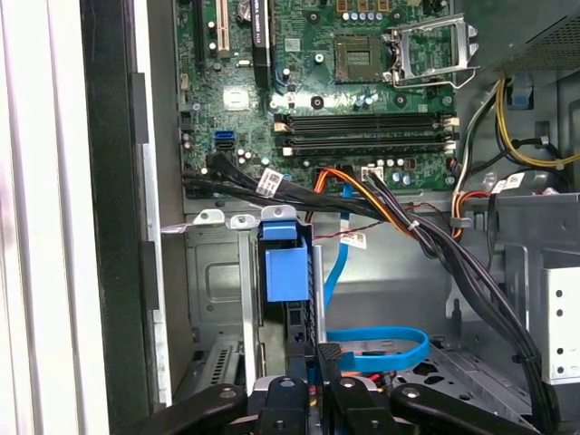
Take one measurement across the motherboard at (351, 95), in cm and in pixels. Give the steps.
Physical span ≈ 24.7 cm
Endpoints: (179, 95), (453, 95)
Span in the image = 453 − 179 = 274 px
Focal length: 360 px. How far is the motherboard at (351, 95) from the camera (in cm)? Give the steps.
Distance = focal length × physical span / span in the image = 360 × 24.7 / 274 = 32.5 cm
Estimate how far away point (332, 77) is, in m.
0.321
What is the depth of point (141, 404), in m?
0.162
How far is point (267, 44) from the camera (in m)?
0.248
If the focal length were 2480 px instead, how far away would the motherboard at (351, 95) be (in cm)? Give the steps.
Distance = focal length × physical span / span in the image = 2480 × 24.7 / 274 = 223.6 cm
